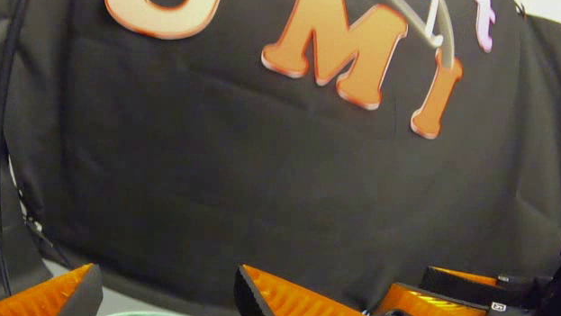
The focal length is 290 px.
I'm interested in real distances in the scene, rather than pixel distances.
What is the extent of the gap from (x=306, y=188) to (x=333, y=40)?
0.438m

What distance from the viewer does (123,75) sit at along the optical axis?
1.909 feet

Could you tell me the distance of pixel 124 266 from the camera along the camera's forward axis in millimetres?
832

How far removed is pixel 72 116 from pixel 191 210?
0.445m

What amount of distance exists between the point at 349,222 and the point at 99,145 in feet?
2.588

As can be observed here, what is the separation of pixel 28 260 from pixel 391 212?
4.200ft

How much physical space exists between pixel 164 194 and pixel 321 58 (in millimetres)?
574

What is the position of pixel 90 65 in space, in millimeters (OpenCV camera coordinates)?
(-448, -262, 554)

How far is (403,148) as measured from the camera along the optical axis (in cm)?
83.2

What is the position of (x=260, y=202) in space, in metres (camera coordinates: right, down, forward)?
(-0.050, 0.136, 0.785)

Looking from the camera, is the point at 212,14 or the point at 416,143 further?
the point at 416,143

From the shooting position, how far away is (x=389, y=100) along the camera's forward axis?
2.471ft

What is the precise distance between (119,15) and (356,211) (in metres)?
0.896

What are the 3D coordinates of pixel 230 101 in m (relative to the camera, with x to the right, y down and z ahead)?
(-0.115, -0.151, 0.658)

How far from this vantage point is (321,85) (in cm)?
68.7

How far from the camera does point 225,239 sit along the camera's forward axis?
2.694ft

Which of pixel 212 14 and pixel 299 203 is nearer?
pixel 212 14

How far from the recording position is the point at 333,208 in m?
0.846

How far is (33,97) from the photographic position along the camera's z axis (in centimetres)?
55.0

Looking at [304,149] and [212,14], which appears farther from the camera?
[304,149]

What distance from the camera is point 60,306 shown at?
7.8 centimetres
